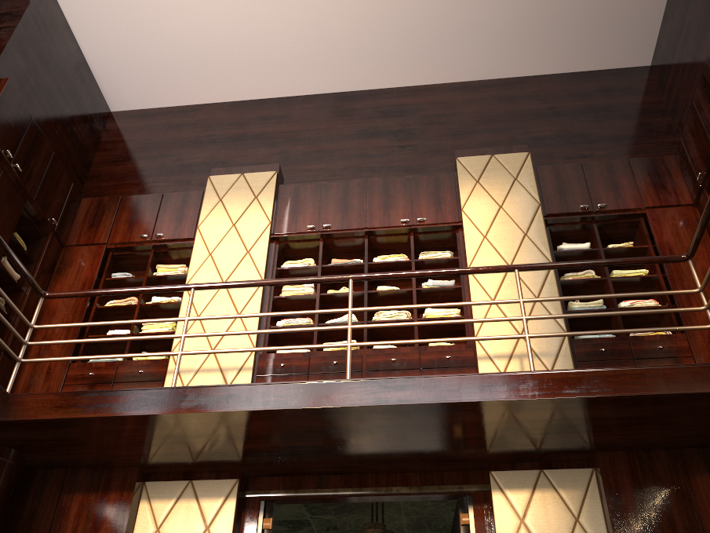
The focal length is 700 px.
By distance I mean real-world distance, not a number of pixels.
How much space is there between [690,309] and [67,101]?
5.48 metres

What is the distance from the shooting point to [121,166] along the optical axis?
266 inches

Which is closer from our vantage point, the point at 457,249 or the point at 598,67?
the point at 457,249

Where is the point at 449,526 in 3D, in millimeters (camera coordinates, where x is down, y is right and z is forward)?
(1968, 713, 5234)

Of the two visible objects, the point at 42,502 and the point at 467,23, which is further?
the point at 467,23

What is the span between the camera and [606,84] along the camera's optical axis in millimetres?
6673

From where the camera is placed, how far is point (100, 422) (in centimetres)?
376

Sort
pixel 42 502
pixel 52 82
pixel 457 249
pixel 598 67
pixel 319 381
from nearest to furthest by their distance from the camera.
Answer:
pixel 319 381
pixel 42 502
pixel 457 249
pixel 52 82
pixel 598 67

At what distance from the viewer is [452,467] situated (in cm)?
415

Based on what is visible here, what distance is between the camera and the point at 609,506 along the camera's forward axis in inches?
147

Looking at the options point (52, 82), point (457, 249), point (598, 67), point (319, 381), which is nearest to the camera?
point (319, 381)

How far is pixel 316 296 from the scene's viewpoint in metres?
5.14

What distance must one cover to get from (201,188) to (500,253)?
2.89m

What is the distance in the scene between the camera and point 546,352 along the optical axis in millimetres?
4484

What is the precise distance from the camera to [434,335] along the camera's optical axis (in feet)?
16.7

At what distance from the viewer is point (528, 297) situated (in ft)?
15.7

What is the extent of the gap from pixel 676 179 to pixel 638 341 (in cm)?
155

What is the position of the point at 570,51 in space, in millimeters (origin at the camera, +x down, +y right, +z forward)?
(-2049, 2057, 6668)

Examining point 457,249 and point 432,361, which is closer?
point 432,361

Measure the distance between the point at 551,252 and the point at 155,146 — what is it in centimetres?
397

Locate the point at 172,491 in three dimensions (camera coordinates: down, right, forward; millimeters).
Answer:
(1360, -1104, 4179)

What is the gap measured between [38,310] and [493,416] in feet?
9.20

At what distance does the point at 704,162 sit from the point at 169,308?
13.4 ft
